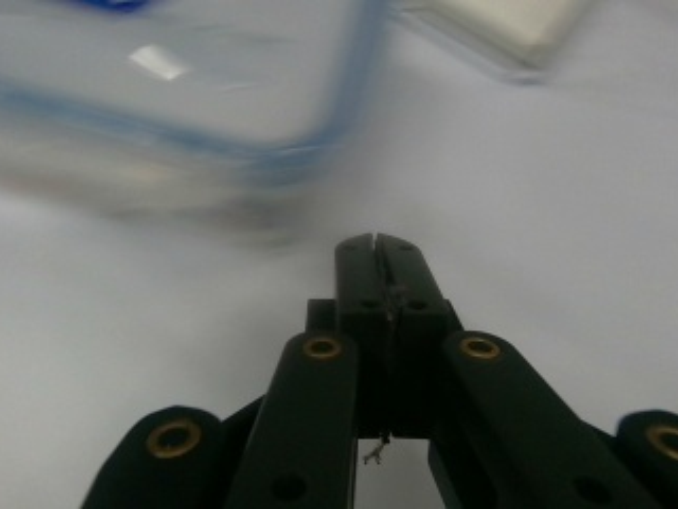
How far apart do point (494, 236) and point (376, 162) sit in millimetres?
44

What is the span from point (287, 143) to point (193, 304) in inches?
2.39

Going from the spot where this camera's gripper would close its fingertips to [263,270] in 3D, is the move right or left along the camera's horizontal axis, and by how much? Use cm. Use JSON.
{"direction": "left", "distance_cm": 2.7}

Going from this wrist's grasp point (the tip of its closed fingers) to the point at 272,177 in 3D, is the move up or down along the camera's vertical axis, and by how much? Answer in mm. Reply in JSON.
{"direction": "up", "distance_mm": 30}

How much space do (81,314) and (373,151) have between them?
0.325 ft

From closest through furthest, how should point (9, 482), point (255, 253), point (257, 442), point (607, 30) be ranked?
point (257, 442)
point (9, 482)
point (255, 253)
point (607, 30)

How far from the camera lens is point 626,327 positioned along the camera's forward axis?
13.6cm

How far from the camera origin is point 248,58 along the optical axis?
0.16m

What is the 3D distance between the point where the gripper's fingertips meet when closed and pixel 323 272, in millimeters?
21

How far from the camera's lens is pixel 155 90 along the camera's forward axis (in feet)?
0.50

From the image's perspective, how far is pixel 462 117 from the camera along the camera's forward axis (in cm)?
16.5

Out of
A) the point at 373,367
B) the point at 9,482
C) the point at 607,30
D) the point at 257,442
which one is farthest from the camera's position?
the point at 607,30

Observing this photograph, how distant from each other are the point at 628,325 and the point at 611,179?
2.11 inches

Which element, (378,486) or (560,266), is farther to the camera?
(560,266)

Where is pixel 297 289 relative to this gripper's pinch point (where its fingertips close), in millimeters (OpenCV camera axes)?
(-18, 3, 15)

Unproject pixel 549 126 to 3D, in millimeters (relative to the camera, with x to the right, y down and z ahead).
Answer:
(76, -47, 168)

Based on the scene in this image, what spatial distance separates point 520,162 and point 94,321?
141 millimetres

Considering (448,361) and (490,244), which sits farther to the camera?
(490,244)

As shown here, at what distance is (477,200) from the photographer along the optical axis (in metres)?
0.15

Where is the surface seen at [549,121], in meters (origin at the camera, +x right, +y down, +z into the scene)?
(0.077, -0.048, 0.169)

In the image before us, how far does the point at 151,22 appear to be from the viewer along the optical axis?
0.17 m

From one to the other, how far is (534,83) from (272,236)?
0.12 meters

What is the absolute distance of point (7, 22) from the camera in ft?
0.52

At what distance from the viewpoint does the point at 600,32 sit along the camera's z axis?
195 mm

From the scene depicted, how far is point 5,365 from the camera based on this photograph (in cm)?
10.9

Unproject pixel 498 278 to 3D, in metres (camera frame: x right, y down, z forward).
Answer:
(0.047, 0.007, 0.138)

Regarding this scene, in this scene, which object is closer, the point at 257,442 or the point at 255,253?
the point at 257,442
